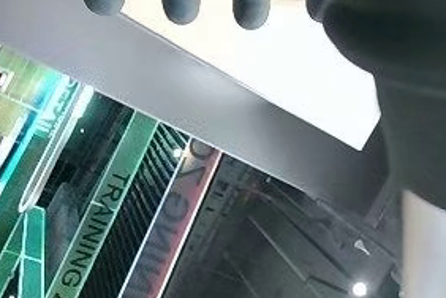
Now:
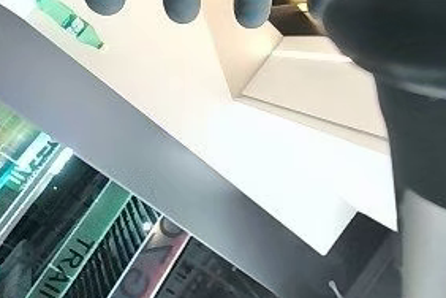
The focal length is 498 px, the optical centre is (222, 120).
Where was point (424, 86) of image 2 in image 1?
on the gripper
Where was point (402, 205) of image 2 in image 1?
on the gripper
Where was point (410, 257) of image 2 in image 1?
on the gripper
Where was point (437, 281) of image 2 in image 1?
on the gripper
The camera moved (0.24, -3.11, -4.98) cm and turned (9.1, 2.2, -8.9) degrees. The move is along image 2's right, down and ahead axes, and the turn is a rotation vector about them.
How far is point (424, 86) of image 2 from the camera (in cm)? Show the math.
In image 1: it moves with the camera, so can't triangulate
Estimated depth ≈ 6.7 cm
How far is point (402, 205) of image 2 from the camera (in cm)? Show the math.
In image 1: it moves with the camera, so can't triangulate
Estimated depth ≈ 9.0 cm
